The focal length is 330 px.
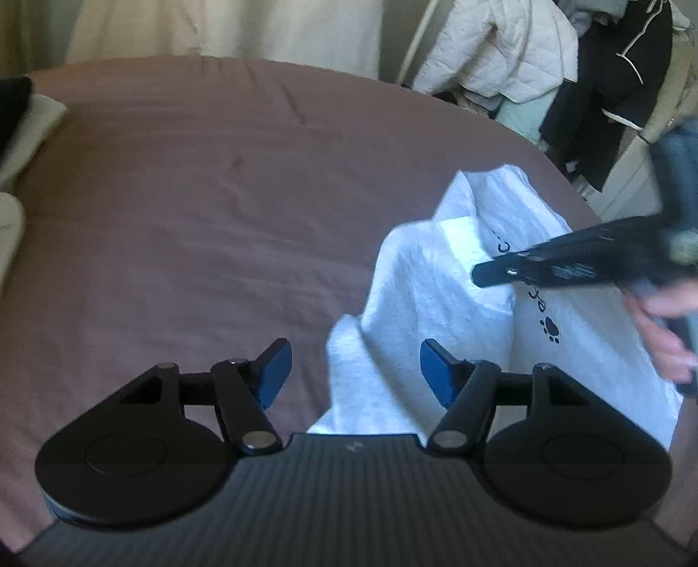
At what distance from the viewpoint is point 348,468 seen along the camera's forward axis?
5.5 centimetres

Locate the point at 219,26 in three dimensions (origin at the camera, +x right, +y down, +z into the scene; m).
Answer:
(-0.283, -0.570, 0.503)

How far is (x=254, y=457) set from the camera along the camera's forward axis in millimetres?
58

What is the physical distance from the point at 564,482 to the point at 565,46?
133.0cm

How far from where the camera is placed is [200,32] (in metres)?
0.50

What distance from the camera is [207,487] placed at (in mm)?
47

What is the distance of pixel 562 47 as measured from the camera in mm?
724

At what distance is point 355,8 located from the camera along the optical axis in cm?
56.5

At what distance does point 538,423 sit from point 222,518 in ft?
0.22

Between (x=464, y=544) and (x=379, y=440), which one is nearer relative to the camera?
(x=464, y=544)

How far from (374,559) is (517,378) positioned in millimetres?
74

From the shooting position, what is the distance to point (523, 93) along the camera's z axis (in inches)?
32.12

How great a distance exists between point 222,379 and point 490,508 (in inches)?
3.05

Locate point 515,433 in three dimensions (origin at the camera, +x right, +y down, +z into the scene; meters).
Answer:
(0.037, 0.032, 0.060)

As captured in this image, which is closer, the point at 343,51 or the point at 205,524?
the point at 205,524

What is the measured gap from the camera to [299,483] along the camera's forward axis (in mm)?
51

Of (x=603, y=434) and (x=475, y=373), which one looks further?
(x=475, y=373)
